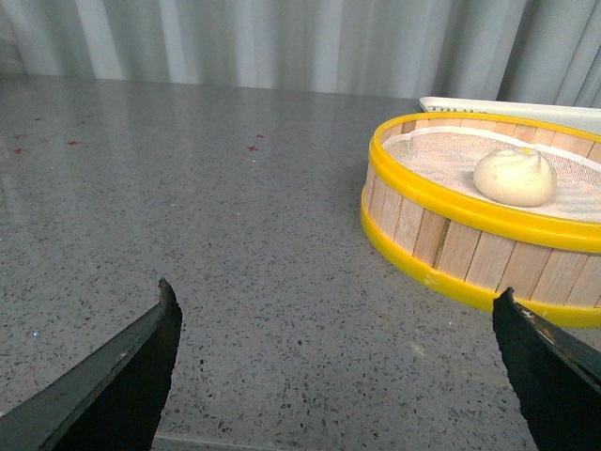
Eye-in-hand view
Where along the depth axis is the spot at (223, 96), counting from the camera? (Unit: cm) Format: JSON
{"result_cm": 68.0}
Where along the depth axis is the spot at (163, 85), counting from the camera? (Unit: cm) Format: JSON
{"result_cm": 73.1}
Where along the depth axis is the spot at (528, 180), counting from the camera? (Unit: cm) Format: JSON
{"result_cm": 27.9}
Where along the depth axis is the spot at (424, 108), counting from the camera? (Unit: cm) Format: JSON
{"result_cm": 65.9}
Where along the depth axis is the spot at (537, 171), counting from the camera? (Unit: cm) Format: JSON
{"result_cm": 27.8}
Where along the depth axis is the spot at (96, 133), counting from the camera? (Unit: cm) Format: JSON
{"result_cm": 47.1}
